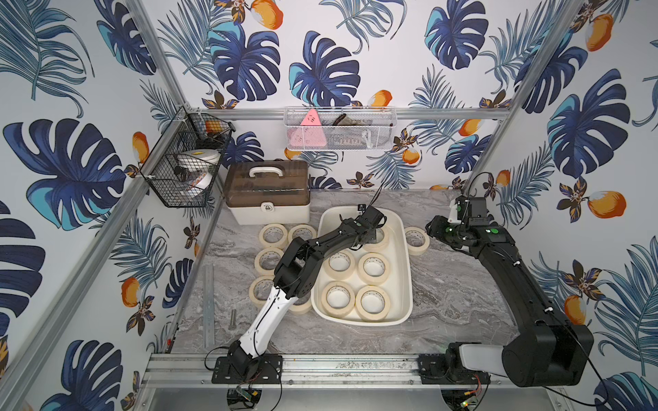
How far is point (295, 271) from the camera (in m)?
0.630
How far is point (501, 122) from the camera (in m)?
0.969
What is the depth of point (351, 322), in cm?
76.9
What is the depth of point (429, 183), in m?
1.247
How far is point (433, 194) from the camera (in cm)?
122.4
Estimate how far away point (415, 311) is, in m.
0.875
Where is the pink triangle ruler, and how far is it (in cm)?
(309, 134), 88.5 cm
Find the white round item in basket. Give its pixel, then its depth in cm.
(197, 159), 80.6 cm
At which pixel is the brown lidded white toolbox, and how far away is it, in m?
(260, 193), 0.984 m
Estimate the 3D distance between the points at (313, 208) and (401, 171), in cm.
44.2
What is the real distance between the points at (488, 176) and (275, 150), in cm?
92.9
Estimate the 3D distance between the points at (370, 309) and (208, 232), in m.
0.769
